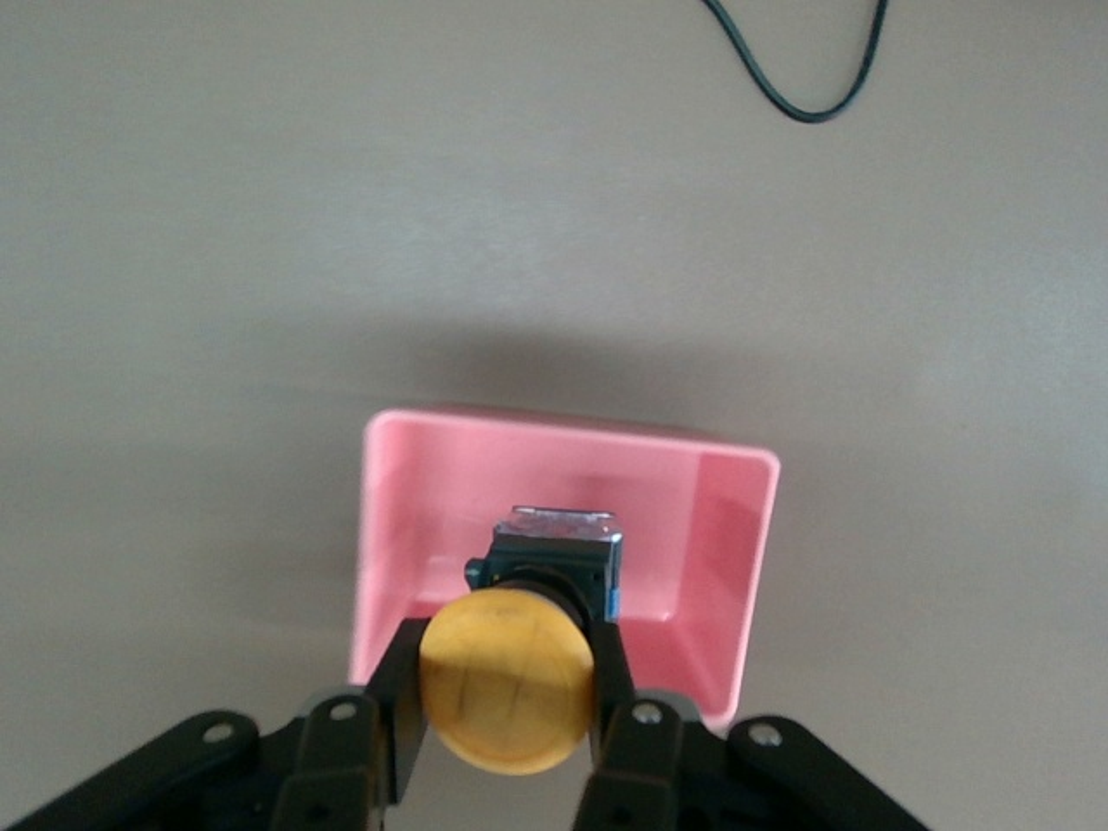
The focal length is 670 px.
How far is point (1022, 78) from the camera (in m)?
0.29
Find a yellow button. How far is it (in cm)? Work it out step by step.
Location: (506, 665)
Opposite edges: (507, 589), (507, 773)
Apparent size = 773 - 589 = 184 px
Actual size ≈ 3.6 cm
Depth = focal length × actual size / apparent size = 670 × 3.6 / 184 = 13.1 cm
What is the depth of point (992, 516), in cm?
32.1
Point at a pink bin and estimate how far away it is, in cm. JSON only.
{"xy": [689, 501], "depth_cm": 31.0}
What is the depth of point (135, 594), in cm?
30.0
